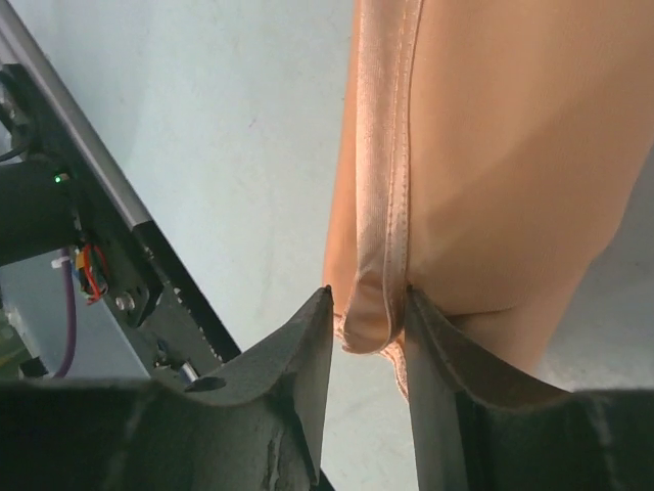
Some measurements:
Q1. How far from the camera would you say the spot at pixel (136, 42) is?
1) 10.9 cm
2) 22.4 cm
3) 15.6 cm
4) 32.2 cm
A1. 2

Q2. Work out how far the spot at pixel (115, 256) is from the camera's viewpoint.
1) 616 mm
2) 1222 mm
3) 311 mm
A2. 3

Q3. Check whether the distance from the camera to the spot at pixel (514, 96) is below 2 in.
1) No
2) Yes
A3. 1

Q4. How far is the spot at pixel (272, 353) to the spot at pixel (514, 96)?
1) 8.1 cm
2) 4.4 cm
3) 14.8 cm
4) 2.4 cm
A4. 1

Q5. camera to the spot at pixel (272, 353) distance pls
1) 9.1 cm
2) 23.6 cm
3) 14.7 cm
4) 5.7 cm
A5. 1

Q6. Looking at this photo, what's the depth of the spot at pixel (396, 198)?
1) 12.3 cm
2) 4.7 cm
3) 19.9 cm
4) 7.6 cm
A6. 1

